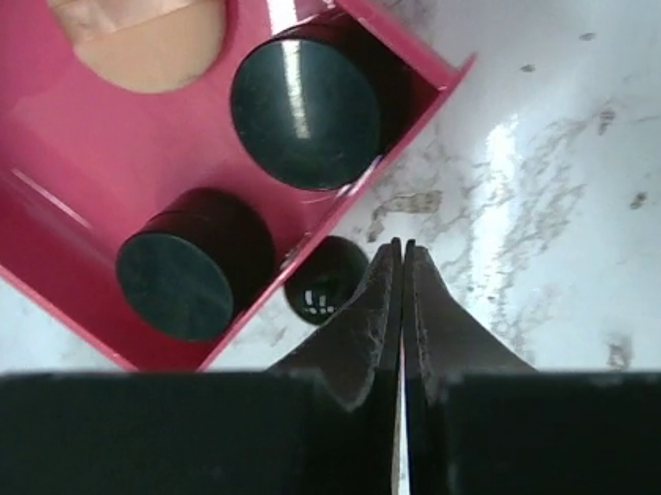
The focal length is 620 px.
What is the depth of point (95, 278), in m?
0.242
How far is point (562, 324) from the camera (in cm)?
23.6
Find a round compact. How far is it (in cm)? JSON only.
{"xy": [197, 266], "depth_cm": 20.0}
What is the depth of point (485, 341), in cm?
8.9
